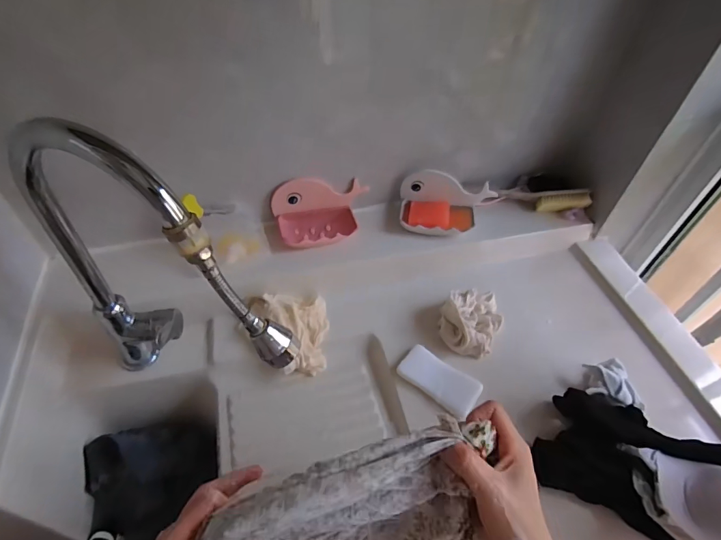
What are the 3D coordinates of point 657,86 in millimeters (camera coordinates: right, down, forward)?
(427, -265, 609)

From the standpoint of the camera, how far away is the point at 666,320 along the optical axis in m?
0.701

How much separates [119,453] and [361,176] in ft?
1.763

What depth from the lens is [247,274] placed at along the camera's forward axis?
0.653m

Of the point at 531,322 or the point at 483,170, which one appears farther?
the point at 483,170

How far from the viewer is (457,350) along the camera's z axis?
23.90 inches

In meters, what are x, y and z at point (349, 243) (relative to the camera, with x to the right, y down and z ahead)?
(-0.017, -0.042, 0.667)

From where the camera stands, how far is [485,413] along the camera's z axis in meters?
0.375

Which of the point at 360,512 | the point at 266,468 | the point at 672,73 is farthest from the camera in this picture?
the point at 672,73

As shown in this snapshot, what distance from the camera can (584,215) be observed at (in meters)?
0.762

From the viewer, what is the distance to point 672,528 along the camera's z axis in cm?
42.4

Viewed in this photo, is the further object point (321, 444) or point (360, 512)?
point (321, 444)

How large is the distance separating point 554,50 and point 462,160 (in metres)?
0.225

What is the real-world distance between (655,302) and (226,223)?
718 millimetres

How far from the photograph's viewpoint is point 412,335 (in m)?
0.640

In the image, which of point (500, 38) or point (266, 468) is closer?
point (266, 468)

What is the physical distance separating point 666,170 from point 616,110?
0.143 metres

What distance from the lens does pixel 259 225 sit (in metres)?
0.679

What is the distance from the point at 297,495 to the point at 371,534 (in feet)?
0.445

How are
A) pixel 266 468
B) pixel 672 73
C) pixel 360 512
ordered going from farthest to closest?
pixel 672 73 → pixel 266 468 → pixel 360 512

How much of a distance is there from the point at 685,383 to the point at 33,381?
86.5 centimetres

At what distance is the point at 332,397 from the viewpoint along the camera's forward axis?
58.7 centimetres

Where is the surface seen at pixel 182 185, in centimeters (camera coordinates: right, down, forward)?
(-25.2, -11.9, 59.9)
